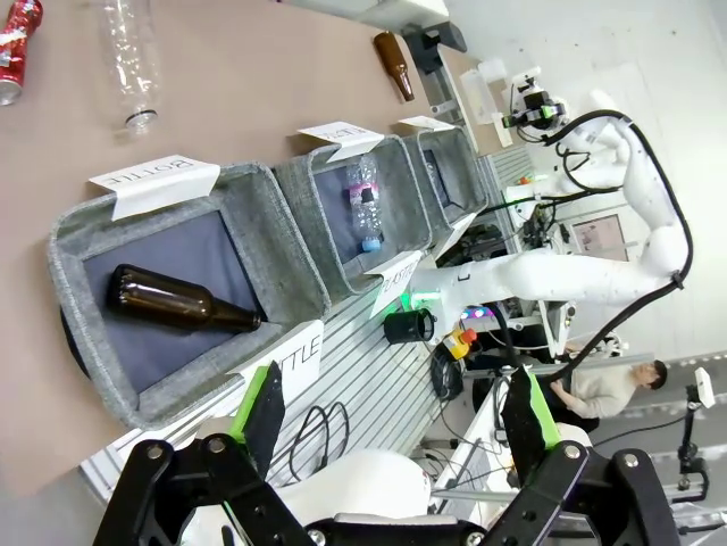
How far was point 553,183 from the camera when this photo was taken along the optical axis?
2414 mm

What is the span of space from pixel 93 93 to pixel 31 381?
360mm

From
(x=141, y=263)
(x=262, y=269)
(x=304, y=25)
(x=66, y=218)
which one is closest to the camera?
(x=66, y=218)

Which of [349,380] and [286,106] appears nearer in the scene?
[286,106]

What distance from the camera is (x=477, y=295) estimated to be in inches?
42.18

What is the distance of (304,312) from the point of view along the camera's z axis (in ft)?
1.768

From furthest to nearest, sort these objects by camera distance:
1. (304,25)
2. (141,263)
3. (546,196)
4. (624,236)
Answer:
(624,236)
(546,196)
(304,25)
(141,263)

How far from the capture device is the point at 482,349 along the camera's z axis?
4.973ft

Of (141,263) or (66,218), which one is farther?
(141,263)

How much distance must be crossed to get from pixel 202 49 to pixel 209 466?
26.74 inches

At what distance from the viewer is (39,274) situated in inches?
13.08

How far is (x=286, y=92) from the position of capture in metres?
0.690

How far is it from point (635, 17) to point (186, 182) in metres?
4.296

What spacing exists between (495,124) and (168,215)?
108.14 inches

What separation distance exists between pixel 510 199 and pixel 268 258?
2.228 meters

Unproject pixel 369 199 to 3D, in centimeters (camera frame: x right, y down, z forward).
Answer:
(-0.4, -17.8, 76.0)

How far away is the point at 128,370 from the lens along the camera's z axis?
1.319 ft

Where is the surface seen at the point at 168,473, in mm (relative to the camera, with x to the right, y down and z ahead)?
(-50, 44, 85)

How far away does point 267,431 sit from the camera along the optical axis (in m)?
0.118

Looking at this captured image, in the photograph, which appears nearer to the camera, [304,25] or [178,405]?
[178,405]

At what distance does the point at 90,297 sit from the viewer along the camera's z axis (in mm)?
376

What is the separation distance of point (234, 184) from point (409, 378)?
29.37 inches

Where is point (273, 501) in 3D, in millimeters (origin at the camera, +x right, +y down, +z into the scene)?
(-21, 44, 78)
